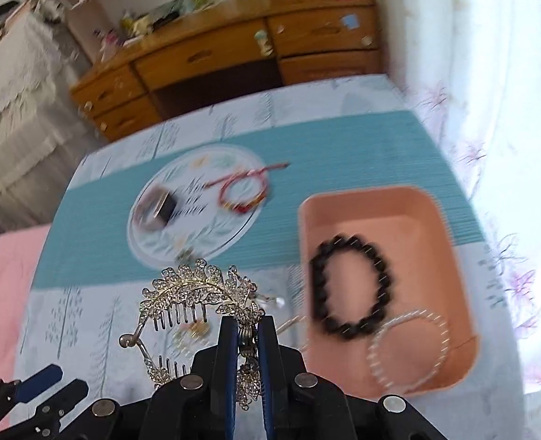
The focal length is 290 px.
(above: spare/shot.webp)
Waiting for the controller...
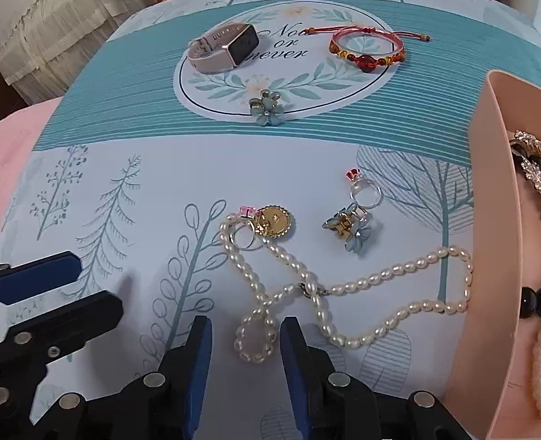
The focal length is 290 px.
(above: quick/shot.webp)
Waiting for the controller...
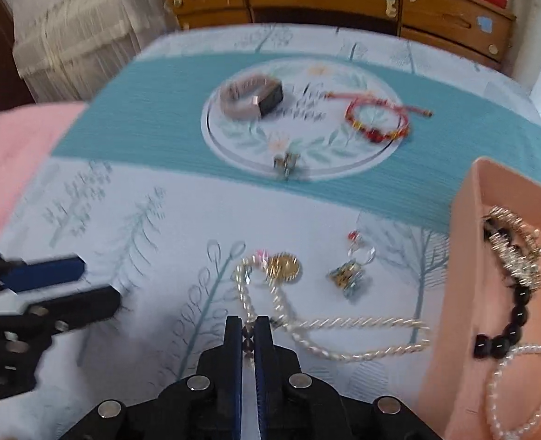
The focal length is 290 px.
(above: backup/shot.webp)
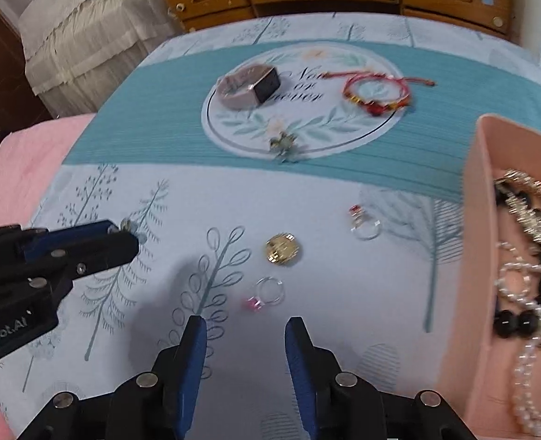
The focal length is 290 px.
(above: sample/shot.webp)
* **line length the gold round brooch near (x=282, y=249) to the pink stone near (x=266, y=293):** 28 mm
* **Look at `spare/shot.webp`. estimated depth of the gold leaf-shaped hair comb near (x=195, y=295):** 141 mm
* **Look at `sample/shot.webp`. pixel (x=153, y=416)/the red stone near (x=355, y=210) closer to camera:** pixel (x=153, y=416)
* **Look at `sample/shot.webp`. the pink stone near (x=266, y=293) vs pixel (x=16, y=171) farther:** pixel (x=16, y=171)
